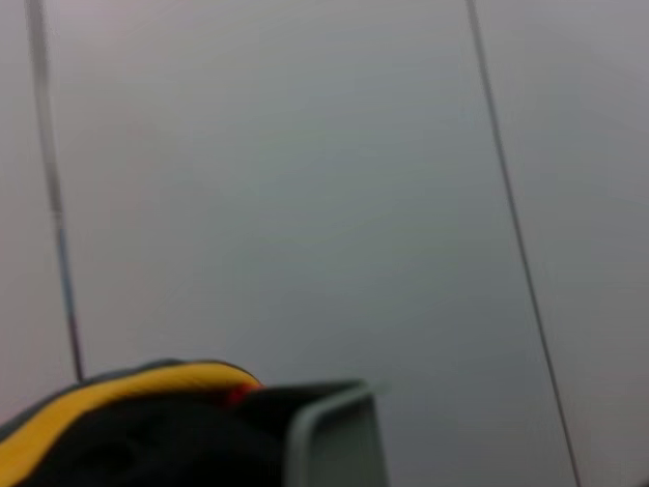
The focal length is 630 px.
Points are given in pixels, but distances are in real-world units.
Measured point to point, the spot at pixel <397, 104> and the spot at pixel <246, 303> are 8.2 in apart.
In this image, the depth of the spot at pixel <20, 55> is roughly 16.0 in.
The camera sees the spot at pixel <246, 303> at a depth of 17.4 in.
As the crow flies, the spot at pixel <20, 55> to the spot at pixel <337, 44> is 9.1 in.
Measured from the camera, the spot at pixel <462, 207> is 20.9 in away.
